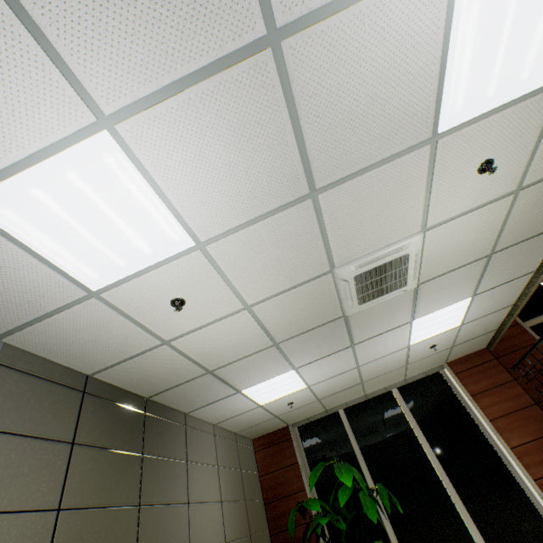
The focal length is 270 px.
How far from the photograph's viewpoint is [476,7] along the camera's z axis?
154 centimetres

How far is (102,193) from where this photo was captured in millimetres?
1731

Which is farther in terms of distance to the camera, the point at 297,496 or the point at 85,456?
the point at 297,496

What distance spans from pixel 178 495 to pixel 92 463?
1518mm

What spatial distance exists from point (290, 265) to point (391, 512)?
590 centimetres

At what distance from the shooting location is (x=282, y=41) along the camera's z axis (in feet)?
4.68

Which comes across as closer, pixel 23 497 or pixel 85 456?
pixel 23 497

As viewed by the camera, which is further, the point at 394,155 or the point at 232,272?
the point at 232,272

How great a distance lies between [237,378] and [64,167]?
11.4 feet

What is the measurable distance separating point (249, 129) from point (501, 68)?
176 centimetres

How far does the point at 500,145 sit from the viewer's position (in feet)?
7.48

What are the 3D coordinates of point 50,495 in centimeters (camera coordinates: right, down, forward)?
(-185, 188, 227)

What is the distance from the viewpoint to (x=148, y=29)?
1271 millimetres

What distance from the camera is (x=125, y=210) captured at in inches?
72.9

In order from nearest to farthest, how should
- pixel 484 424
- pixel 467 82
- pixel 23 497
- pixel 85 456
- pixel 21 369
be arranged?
pixel 467 82, pixel 23 497, pixel 21 369, pixel 85 456, pixel 484 424

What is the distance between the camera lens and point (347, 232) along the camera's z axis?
2535mm

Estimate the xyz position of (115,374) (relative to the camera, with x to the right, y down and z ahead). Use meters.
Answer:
(-1.84, 1.22, 3.21)

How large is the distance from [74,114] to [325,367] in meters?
4.57

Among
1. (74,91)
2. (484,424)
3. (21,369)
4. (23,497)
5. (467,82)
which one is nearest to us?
(74,91)

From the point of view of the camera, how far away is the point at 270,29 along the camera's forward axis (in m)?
1.39

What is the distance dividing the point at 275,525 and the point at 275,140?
7247 mm

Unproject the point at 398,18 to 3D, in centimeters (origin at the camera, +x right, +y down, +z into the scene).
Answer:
(69, -139, 149)

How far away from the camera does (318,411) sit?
6547 mm
